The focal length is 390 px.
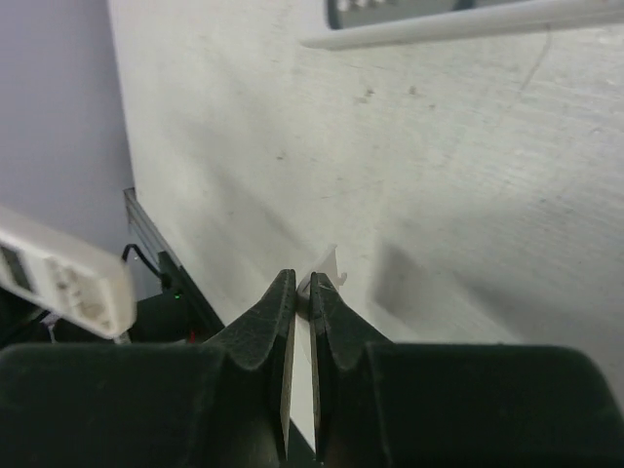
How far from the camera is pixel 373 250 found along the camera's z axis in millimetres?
186

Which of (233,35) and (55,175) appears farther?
(55,175)

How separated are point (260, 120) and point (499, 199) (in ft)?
0.531

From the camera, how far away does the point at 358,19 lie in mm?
139

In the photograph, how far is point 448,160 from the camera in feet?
0.464

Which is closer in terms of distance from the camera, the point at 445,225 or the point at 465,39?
the point at 465,39

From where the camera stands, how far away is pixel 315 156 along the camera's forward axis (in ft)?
0.679

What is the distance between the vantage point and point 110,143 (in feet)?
2.025

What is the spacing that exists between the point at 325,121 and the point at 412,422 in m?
0.178

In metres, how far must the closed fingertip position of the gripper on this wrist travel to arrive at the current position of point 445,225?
0.059

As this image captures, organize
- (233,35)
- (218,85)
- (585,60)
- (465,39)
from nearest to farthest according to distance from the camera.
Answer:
(585,60) → (465,39) → (233,35) → (218,85)

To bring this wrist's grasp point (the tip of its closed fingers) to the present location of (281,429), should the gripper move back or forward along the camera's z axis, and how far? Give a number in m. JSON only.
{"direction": "back", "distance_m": 0.074}

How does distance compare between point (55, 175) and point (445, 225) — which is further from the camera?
point (55, 175)

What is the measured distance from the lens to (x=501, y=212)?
5.10 inches

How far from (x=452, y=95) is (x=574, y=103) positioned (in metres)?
0.039

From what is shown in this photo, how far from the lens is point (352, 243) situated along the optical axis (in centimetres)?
19.8

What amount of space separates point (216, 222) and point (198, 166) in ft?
0.183

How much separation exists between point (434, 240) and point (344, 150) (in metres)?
0.063

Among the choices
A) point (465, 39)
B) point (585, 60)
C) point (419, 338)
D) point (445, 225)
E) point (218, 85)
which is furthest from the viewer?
point (218, 85)

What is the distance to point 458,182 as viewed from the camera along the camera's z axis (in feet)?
0.460

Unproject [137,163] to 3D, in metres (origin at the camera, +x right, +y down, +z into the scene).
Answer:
(-0.250, -0.101, 0.555)

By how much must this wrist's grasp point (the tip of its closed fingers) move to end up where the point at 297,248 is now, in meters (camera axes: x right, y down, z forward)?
(-0.005, -0.009, 0.095)

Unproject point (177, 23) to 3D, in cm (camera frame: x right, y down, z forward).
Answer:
(-11.0, -17.4, 31.8)

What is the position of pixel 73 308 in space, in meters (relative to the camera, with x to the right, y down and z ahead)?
(-0.126, 0.041, 0.203)

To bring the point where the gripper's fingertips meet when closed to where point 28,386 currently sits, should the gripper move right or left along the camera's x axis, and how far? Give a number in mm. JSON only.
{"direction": "left", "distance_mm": 20}

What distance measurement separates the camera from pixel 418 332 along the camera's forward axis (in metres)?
0.174

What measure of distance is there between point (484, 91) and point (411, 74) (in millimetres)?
31
